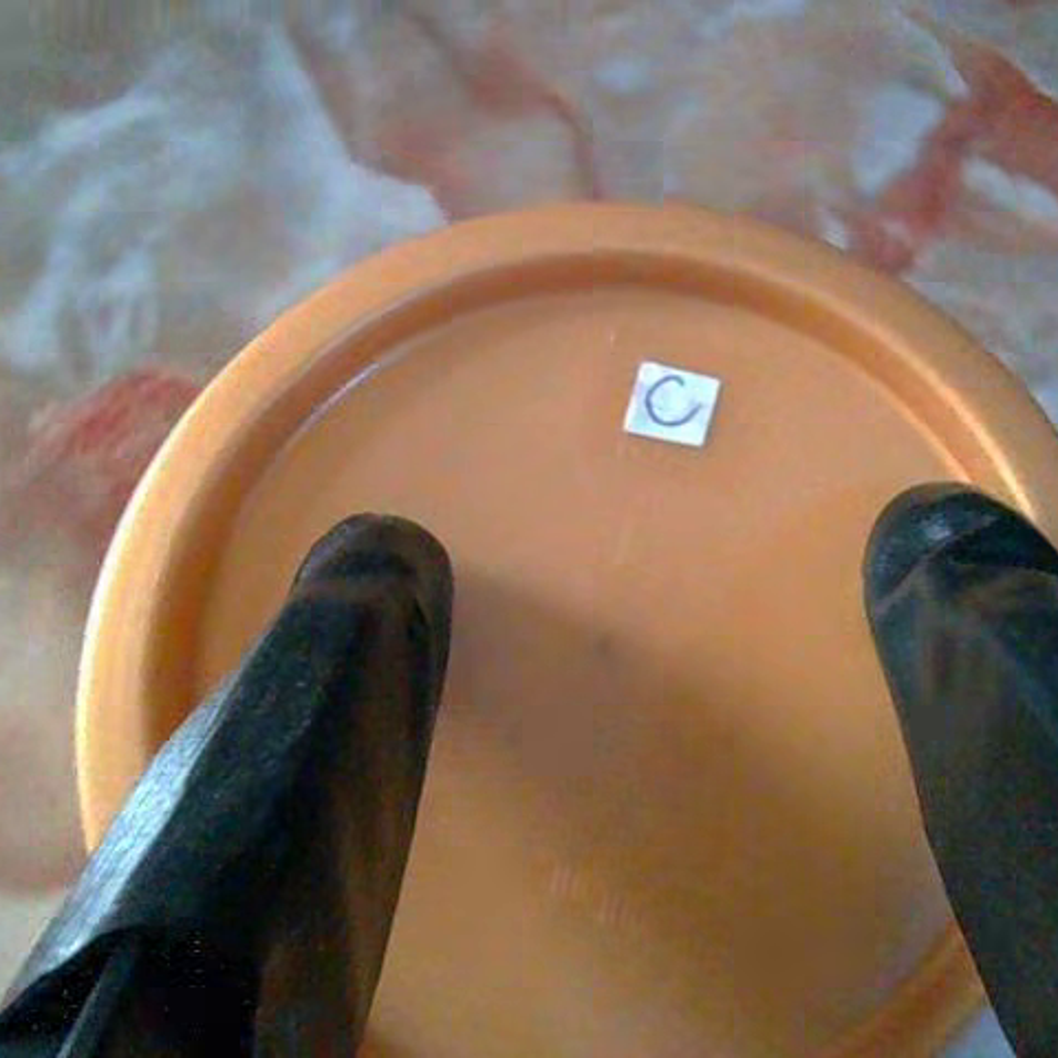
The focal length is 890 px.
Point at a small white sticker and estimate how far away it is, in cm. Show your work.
Pixel: (675, 404)
Opposite edges: (632, 396), (713, 414)
Apparent span = sqrt((713 - 632)**2 + (414 - 396)**2) = 83 px
True span ~ 1.2 cm
Depth = focal length * true span / apparent span = 890 * 1.2 / 83 = 12.9 cm
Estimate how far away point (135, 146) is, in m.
0.211
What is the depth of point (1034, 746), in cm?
6.5
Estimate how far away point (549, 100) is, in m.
0.214
